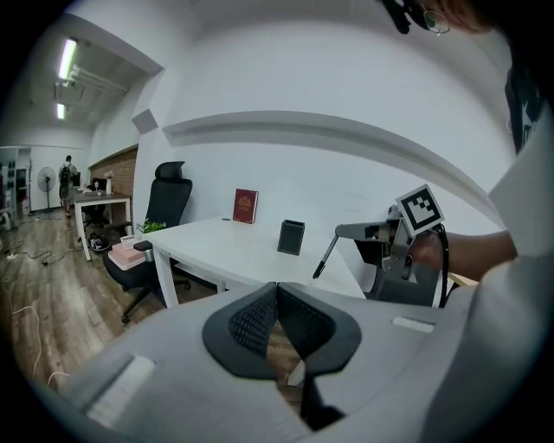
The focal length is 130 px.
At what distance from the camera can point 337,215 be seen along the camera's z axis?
32.51 inches

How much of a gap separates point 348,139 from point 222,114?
0.87 m

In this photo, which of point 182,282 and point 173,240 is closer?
point 173,240

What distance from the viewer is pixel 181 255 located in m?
0.36

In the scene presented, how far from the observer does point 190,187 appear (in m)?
0.85

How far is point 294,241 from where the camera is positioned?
19.12 inches

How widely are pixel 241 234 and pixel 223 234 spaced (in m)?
0.09

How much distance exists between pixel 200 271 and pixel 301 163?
0.81 m

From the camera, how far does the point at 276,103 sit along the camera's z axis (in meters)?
0.63

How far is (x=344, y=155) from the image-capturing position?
75.5 centimetres

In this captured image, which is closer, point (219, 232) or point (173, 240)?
point (173, 240)

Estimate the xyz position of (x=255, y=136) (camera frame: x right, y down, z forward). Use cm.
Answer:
(-15.4, -60.7, 84.4)

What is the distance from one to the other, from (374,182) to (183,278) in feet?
6.29

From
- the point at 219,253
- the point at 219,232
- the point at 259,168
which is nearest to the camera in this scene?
the point at 219,253

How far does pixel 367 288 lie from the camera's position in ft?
2.82

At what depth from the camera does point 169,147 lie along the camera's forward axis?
979 millimetres

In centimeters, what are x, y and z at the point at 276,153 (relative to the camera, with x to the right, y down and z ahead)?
(-0.4, -45.7, 83.8)

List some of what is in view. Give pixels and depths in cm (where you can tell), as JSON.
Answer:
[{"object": "black office chair", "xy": [164, 203], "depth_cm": 85.2}, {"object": "red book", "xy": [246, 206], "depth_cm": 86.0}, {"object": "pink box", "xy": [130, 255]}, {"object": "holder", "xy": [291, 237], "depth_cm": 48.6}]
